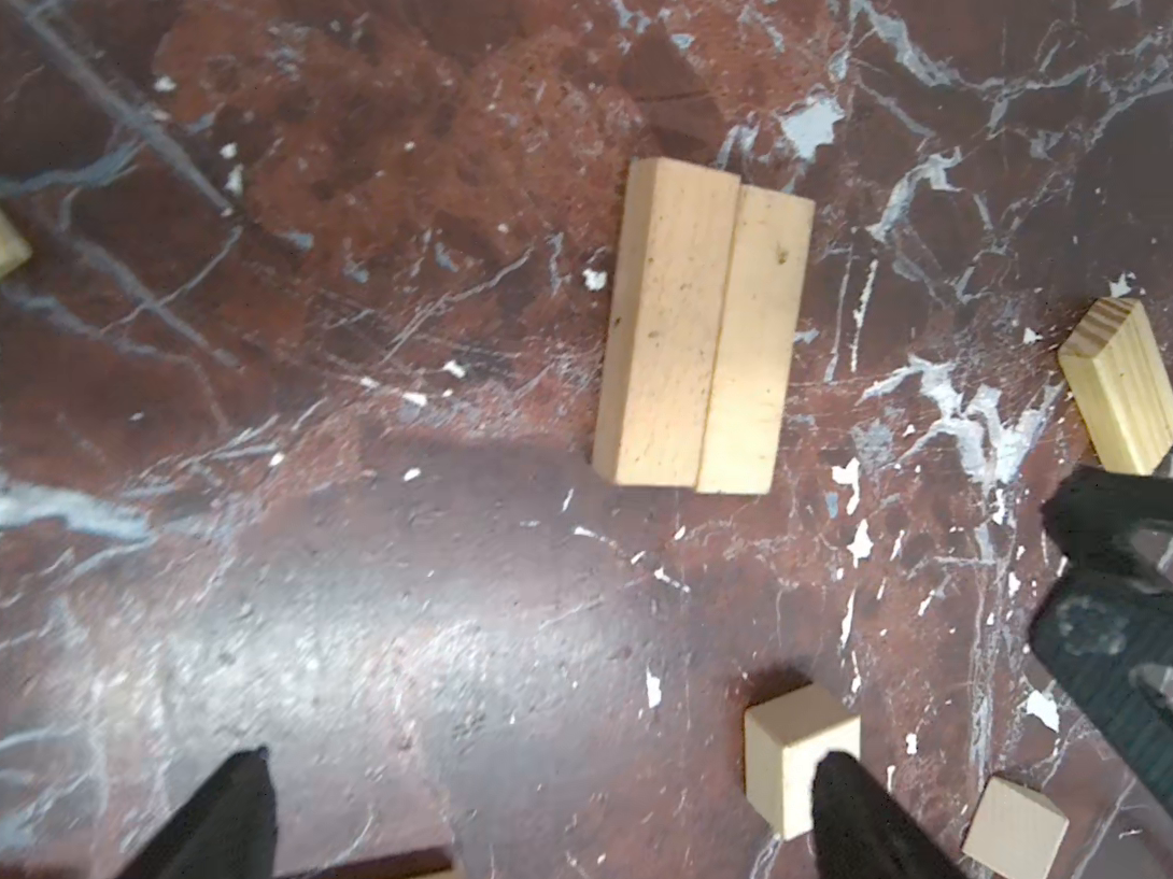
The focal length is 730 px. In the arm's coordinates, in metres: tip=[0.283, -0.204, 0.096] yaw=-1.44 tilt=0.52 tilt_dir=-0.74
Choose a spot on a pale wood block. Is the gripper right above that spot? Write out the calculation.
Pale wood block: at (773, 218)
Where the gripper would land: (391, 560)
Gap right in the image ≈ 0.097 m
Gap up in the image ≈ 0.077 m
Image right, in the arm's axes = (cos(yaw), sin(yaw)) = (cos(-1.44), sin(-1.44)) = (0.130, -0.991)
Image up, in the arm's axes = (-sin(yaw), cos(yaw)) = (0.991, 0.130)
Move = gap right × image right + gap up × image up = 0.097 × (0.130, -0.991) + 0.077 × (0.991, 0.130) = (0.089, -0.086) m
Target = tip + move = (0.283, -0.204) + (0.089, -0.086) = (0.372, -0.290) m
Distance to move = √(0.089² + (-0.086)²) = 0.124 m
Lined up (within 0.02 m)? 0.124 ≥ 0.02, so no
